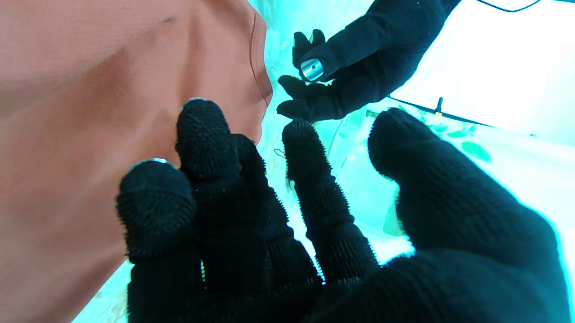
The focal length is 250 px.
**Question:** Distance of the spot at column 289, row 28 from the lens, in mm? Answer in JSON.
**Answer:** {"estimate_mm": 306}

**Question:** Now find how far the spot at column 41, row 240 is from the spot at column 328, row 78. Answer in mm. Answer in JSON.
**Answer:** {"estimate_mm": 216}

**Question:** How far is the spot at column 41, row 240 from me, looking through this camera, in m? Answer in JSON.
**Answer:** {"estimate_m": 0.137}

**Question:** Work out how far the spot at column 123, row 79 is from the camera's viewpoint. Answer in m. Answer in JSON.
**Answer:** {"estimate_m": 0.145}

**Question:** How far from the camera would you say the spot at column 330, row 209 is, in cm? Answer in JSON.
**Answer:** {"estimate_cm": 10.9}

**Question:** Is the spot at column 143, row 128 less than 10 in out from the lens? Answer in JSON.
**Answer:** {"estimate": true}

